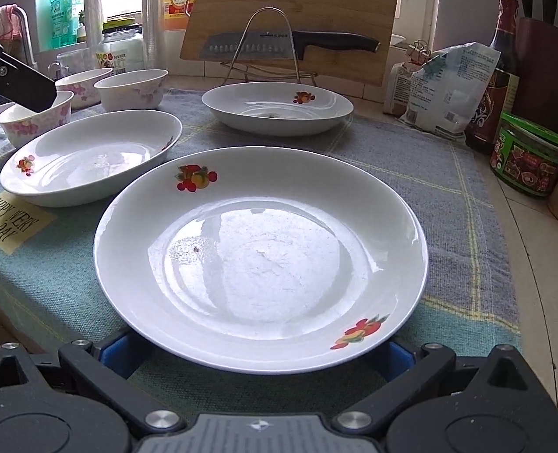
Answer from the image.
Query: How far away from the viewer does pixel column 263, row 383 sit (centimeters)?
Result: About 12.8 cm.
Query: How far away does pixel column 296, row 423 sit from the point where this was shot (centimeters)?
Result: About 5.2 cm.
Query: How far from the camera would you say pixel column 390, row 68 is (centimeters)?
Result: About 46.4 cm.
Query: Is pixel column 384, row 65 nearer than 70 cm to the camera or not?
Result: Yes.
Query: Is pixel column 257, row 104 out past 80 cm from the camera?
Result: No.
